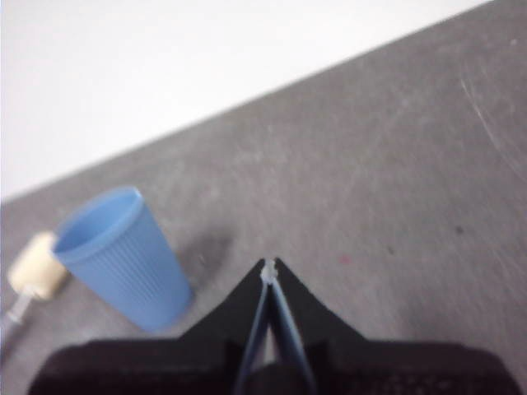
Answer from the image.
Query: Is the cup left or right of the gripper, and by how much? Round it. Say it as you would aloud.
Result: left by eleven centimetres
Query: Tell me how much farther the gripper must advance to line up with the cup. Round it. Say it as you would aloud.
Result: thirteen centimetres
